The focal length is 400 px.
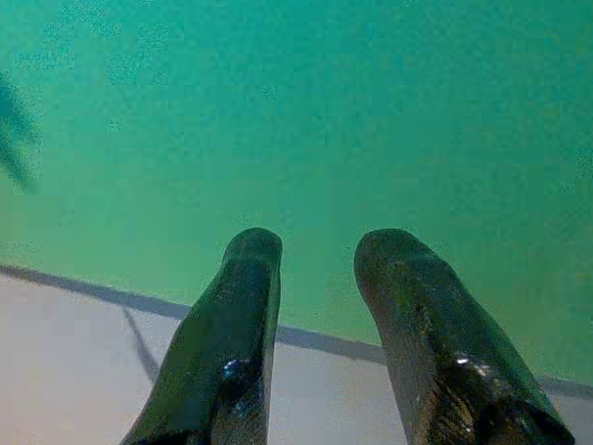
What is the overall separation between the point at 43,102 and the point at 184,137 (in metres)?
0.086

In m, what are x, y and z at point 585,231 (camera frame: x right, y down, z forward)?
(0.115, 0.003, 0.156)

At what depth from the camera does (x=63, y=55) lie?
0.188m

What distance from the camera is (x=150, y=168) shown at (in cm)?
21.1

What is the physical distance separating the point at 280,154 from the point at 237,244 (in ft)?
0.320

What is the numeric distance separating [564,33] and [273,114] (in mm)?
106

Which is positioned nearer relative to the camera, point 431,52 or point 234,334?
point 234,334

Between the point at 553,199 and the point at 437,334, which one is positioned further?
the point at 553,199

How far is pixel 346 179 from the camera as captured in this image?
176 mm

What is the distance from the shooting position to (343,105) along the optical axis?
15.8cm

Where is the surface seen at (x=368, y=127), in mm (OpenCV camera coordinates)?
(29, -39, 160)

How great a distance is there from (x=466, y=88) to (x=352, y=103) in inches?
1.64

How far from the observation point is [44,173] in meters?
0.241

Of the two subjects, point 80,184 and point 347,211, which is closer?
point 347,211

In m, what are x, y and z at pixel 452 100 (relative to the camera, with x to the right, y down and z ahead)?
(0.057, -0.045, 0.145)

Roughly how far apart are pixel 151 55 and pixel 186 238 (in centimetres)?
10.2

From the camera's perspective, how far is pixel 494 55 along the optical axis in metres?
0.133

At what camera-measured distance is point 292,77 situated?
0.159 meters

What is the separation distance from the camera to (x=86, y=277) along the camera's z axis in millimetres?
295

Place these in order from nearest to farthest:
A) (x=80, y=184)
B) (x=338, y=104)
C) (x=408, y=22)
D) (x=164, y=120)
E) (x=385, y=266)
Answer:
(x=385, y=266) < (x=408, y=22) < (x=338, y=104) < (x=164, y=120) < (x=80, y=184)

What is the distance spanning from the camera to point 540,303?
0.181 meters

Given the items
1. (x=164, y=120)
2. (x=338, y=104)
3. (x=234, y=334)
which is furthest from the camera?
(x=164, y=120)

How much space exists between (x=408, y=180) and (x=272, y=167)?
6.2 centimetres
